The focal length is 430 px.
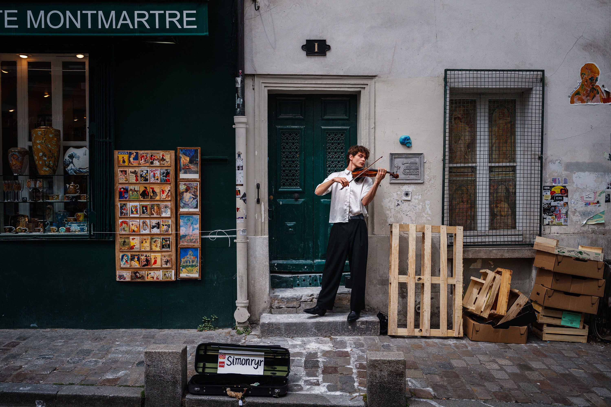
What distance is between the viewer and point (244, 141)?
541cm

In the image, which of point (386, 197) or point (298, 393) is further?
point (386, 197)

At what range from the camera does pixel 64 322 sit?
5512mm

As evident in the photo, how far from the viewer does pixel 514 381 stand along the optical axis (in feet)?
13.4

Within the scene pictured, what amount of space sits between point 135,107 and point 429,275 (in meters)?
4.19

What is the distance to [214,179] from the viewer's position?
557cm

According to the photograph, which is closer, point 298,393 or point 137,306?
point 298,393

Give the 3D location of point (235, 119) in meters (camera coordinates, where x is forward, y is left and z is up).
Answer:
(5.34, 0.86, 1.03)

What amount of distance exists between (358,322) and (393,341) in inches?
17.9

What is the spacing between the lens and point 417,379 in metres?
4.10

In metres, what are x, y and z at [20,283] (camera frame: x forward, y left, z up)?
(5.50, 3.60, -1.02)

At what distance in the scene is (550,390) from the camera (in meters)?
3.94

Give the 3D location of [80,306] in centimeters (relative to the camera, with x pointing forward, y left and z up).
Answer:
(552, 285, -131)

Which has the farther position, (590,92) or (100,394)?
(590,92)

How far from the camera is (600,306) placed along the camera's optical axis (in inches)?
212

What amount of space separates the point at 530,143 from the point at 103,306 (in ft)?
19.5

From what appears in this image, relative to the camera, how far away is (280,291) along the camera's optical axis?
5707 millimetres

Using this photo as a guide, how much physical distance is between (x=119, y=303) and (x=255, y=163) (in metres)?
2.49

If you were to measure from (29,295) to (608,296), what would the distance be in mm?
7297

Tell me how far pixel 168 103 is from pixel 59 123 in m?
1.56

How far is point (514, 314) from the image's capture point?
510 cm
